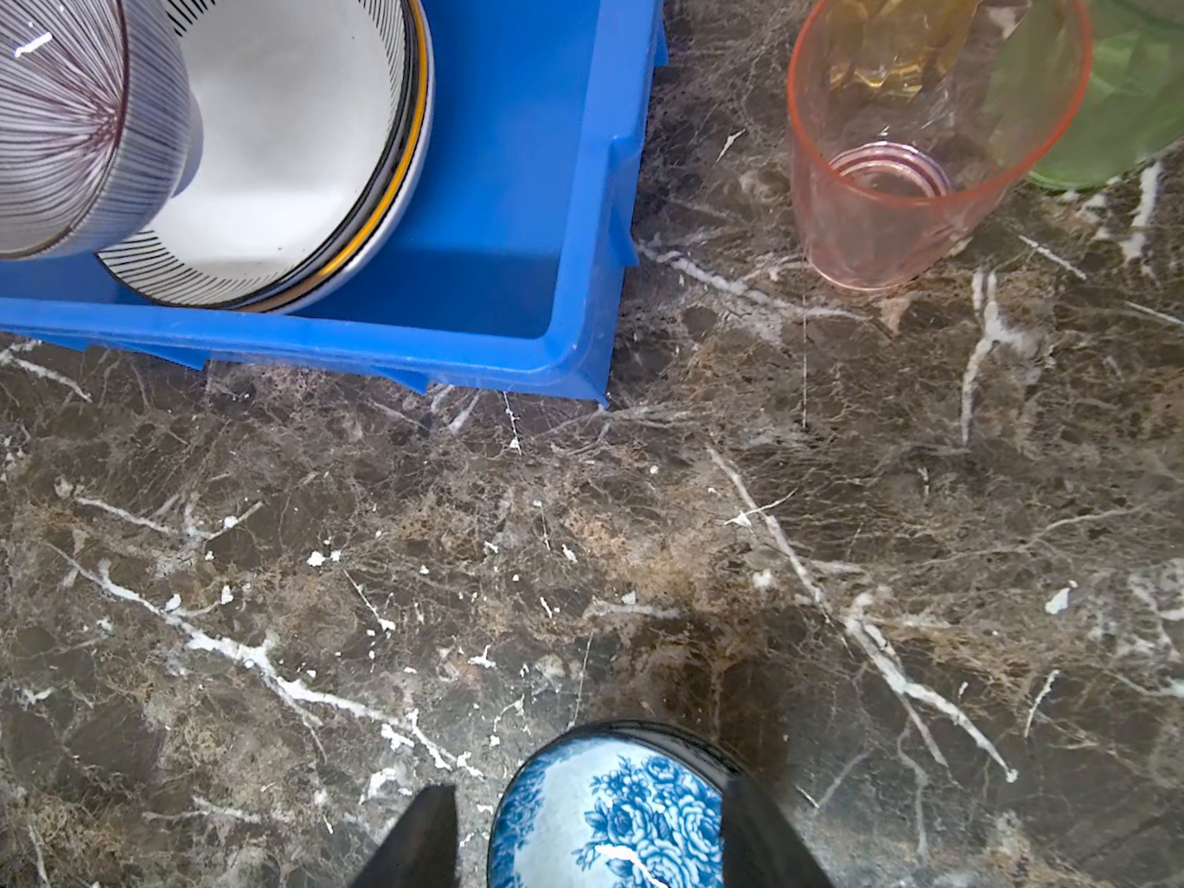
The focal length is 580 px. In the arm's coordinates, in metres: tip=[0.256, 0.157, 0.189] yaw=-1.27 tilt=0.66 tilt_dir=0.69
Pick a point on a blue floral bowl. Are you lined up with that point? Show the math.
Blue floral bowl: at (623, 874)
Where the gripper would land if it went straight down: (695, 653)
Error right in the image ≈ -0.029 m
Error up in the image ≈ -0.080 m
Image right, in the arm's axes = (cos(yaw), sin(yaw)) = (cos(-1.27), sin(-1.27)) = (0.296, -0.955)
Image up, in the arm's axes = (-sin(yaw), cos(yaw)) = (0.955, 0.296)
Move = error right · image right + error up · image up = -0.029 · (0.296, -0.955) + (-0.080) · (0.955, 0.296) = (-0.085, 0.004) m
Target = tip + move = (0.256, 0.157) + (-0.085, 0.004) = (0.171, 0.161) m
Length of the move = √((-0.085)² + 0.004²) = 0.085 m
Lined up (within 0.02 m)? 0.085 ≥ 0.02, so no
